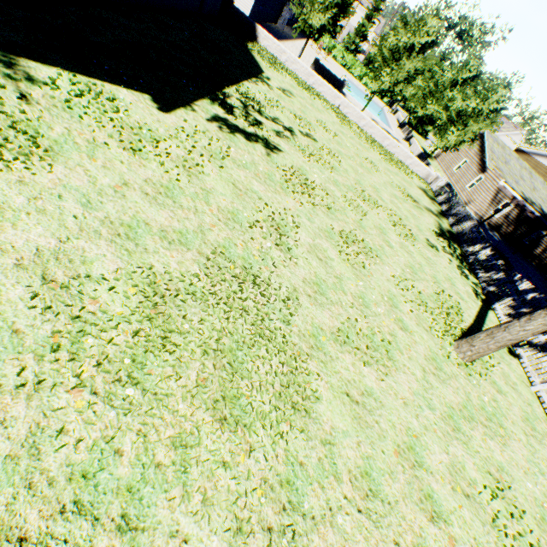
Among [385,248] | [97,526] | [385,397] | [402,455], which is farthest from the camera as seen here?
[385,248]

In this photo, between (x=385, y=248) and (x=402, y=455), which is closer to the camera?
(x=402, y=455)

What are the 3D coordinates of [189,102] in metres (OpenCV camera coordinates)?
(-2.66, -5.39, 8.64)

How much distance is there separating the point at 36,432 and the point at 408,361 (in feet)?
23.1

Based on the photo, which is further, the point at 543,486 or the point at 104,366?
the point at 543,486

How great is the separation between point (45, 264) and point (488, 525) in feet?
28.5

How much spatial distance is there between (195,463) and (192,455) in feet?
0.29

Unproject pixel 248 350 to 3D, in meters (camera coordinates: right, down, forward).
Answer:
(-0.42, 1.29, 4.56)

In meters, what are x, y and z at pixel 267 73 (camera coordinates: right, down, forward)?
(-0.38, -11.82, 16.12)

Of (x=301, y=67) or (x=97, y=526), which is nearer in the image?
(x=97, y=526)

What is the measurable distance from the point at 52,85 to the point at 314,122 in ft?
41.5

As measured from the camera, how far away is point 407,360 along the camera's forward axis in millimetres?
6797

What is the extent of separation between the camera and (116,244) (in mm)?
4418

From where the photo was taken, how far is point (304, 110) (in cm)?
1568

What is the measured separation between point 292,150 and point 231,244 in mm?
6894

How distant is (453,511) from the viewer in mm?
4867

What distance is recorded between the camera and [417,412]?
232 inches

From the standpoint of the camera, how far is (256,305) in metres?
5.15

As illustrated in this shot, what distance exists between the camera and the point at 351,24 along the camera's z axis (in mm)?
59344

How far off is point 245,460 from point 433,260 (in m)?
12.0

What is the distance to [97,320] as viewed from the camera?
3.61 metres

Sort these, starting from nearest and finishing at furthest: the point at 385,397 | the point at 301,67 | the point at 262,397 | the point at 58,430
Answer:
the point at 58,430, the point at 262,397, the point at 385,397, the point at 301,67

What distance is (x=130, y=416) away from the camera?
3.21m
